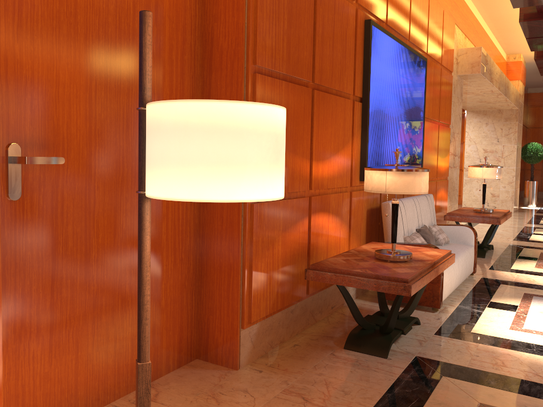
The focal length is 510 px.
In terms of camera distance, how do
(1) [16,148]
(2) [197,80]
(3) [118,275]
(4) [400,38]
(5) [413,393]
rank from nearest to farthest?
(1) [16,148] < (3) [118,275] < (5) [413,393] < (2) [197,80] < (4) [400,38]

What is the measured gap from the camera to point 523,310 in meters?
4.59

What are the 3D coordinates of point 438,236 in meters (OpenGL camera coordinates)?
(1.83, -0.36, -5.58)

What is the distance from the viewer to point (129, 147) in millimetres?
2714

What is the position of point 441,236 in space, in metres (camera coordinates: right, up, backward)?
(1.87, -0.36, -5.57)

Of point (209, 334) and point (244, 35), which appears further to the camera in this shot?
point (209, 334)

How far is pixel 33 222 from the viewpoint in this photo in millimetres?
2258

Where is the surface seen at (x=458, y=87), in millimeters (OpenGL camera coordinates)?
(3113, 1930, -8367)

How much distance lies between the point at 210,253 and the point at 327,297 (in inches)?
56.6

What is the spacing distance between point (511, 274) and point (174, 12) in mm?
5035

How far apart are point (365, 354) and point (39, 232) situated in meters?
2.27

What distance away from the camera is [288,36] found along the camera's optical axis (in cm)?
335

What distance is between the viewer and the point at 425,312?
447cm

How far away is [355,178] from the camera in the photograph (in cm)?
455

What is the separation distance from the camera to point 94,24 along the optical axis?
2458mm

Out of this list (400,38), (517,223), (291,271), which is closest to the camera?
(291,271)

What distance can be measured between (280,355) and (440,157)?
15.9 feet

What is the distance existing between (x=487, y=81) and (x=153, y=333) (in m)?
7.93

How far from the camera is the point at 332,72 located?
3979mm

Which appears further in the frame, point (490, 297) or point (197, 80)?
point (490, 297)

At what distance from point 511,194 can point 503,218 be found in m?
7.33

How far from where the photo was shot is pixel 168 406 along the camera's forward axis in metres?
2.71
